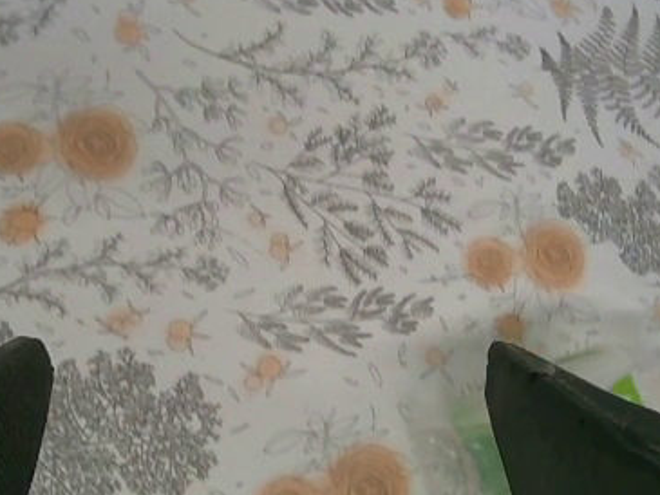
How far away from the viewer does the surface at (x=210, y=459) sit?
approximately 33.0 cm

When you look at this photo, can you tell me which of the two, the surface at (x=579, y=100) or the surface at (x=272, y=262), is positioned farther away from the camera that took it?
the surface at (x=579, y=100)

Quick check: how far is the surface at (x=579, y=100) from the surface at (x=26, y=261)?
approximately 34.0 cm

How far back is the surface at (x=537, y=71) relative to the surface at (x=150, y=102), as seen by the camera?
approximately 8.5 cm

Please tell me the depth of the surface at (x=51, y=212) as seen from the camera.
approximately 33.6 cm

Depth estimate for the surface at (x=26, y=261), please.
approximately 32.6 cm

